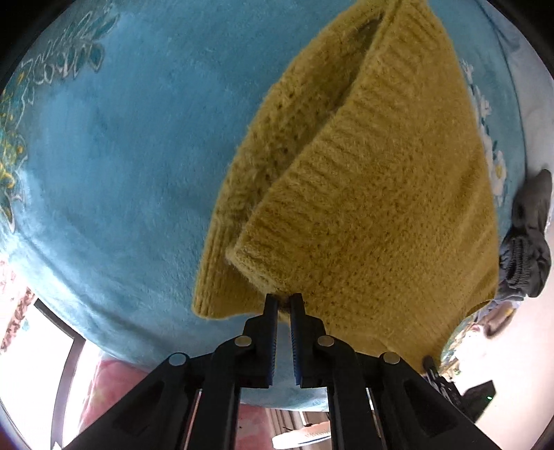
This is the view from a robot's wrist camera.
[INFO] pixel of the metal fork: No metal fork in this image
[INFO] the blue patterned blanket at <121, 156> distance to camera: 4.3 inches
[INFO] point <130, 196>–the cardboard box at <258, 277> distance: Cardboard box not found
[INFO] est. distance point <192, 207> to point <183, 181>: 0.8 inches
